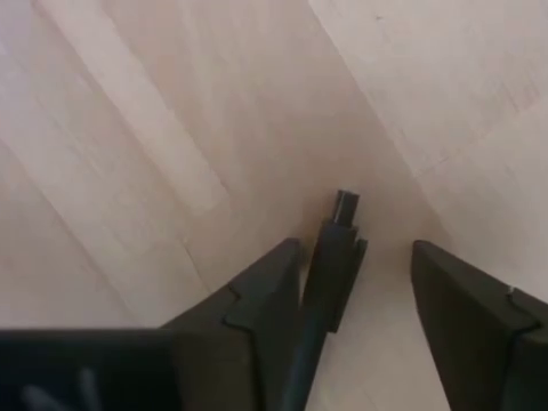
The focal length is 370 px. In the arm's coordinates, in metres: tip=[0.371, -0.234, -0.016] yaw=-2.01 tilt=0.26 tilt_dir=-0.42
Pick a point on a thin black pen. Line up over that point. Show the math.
Thin black pen: pixel (338, 247)
Going straight down, the gripper lands at: (355, 267)
Offset right in the picture ≈ -0.006 m
Offset up in the picture ≈ 0.008 m
Picture right, in the arm's axes = (cos(yaw), sin(yaw)) = (cos(-2.01), sin(-2.01)) = (-0.425, -0.905)
Picture up, in the arm's axes = (-sin(yaw), cos(yaw)) = (0.905, -0.425)
Move = offset right × picture right + offset up × picture up = -0.006 × (-0.425, -0.905) + 0.008 × (0.905, -0.425) = (0.010, 0.002) m
Goal = tip + move = (0.371, -0.234) + (0.010, 0.002) = (0.381, -0.232) m
Distance to move = √(0.010² + 0.002²) = 0.010 m
Lined up before the move (within 0.02 m)? 0.010 < 0.02, so yes
